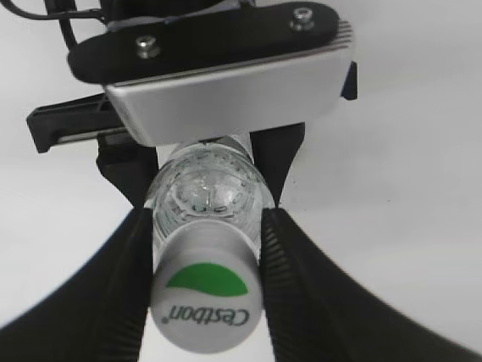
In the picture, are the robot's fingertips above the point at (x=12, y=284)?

Yes.

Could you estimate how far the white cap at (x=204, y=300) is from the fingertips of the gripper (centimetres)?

The Euclidean distance from the gripper fingertips to the white cap at (x=204, y=300) is 1.8 centimetres.

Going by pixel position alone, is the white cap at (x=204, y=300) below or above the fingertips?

In the image, the white cap at (x=204, y=300) is below the fingertips.

